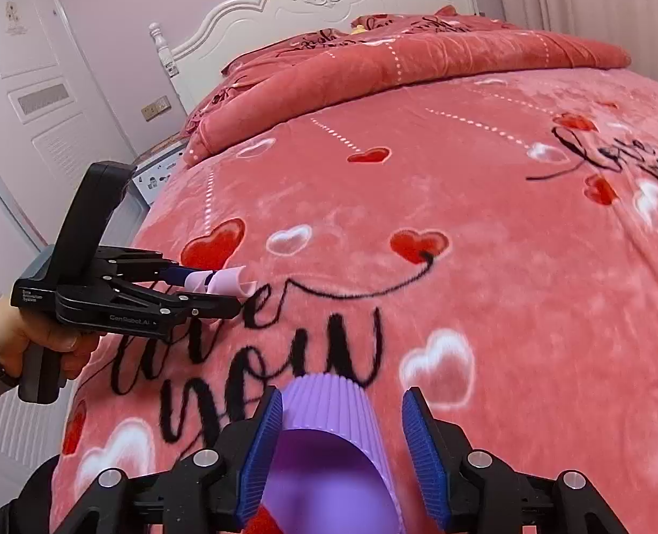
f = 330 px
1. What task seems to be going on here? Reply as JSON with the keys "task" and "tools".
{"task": "handling small cup-like or curved objects over a bed", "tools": "two black grippers, at least one of them hand-held"}
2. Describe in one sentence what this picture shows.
A gripper's jaws are around a purple ridged cup-like object at a bed with a heart-patterned blanket, while a hand at the left holds another black gripper with a small pale pink item in its jaws.
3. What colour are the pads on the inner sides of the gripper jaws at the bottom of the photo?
Blue
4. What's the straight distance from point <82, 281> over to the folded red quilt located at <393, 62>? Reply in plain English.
Point <82, 281> and the folded red quilt located at <393, 62> are 77 cm apart.
